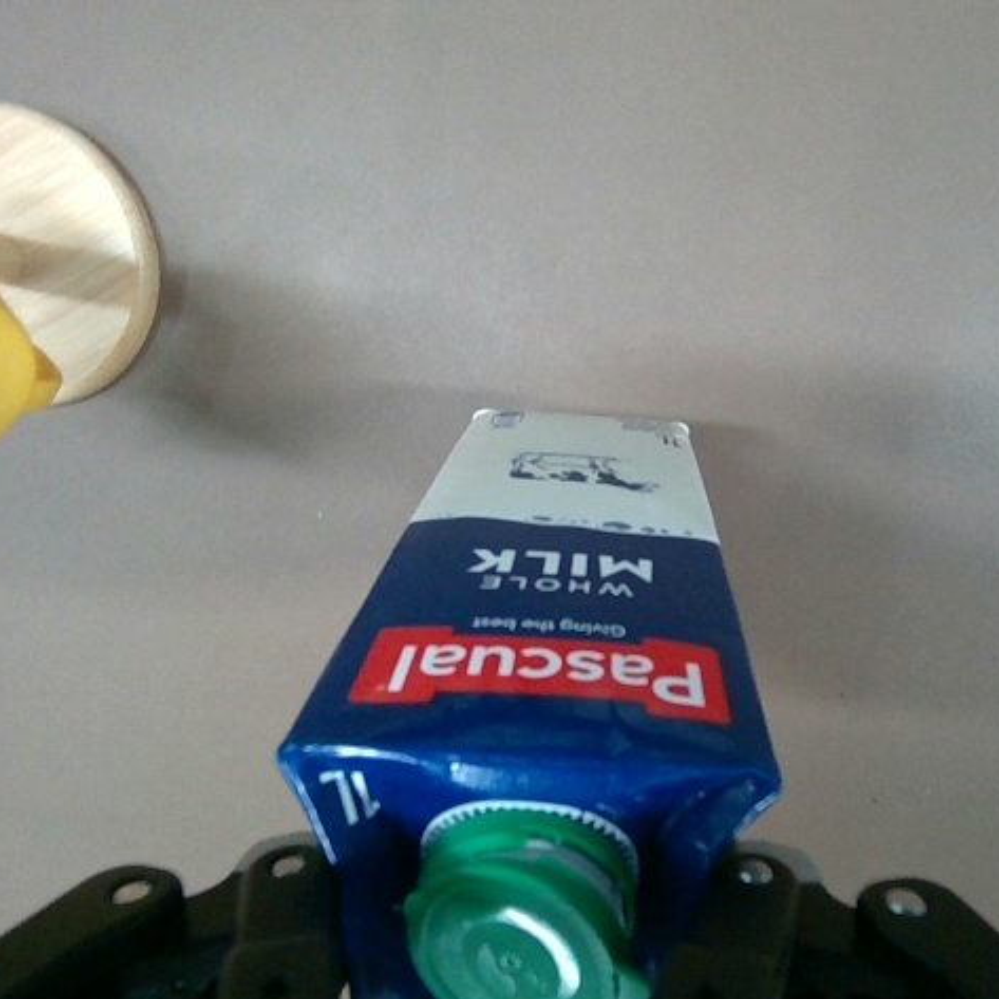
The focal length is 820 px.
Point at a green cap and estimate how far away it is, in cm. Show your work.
Position in the image: (518, 913)
Opposite edges: (406, 909), (632, 909)
Size in the image = 632 - 406 = 226 px
True size ≈ 3.0 cm
Distance = focal length · true size / size in the image = 820 · 3.0 / 226 = 10.9 cm
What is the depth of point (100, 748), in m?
0.420
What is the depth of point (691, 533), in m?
0.173
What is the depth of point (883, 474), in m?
0.376
